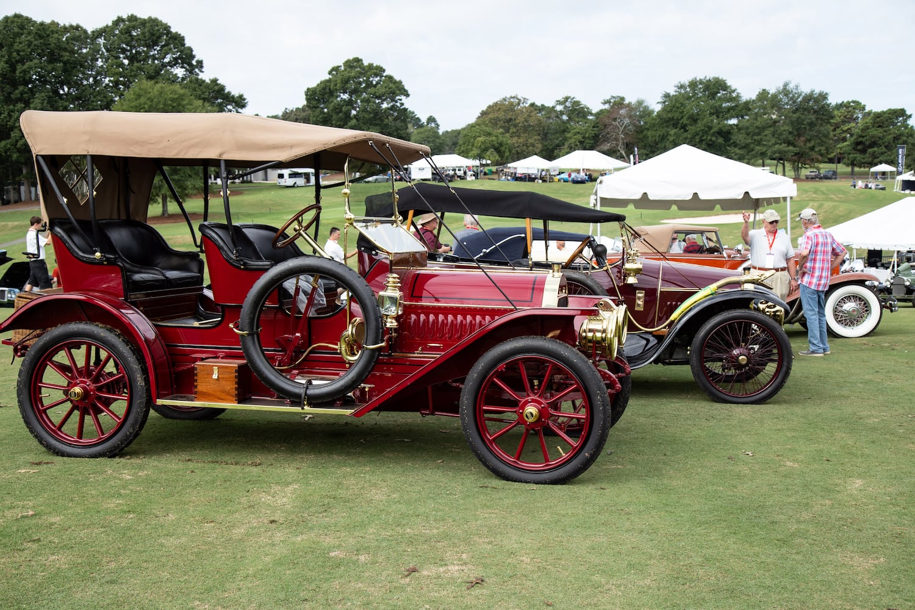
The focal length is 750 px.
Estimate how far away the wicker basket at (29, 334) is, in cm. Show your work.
Endpoints: (32, 291), (27, 345)
True span ~ 39.4 cm
Span in pixels = sqrt((32 - 27)**2 + (345 - 291)**2) = 54 px
Distance = focal length * true span / span in pixels = 750 * 39.4 / 54 = 547.2 cm
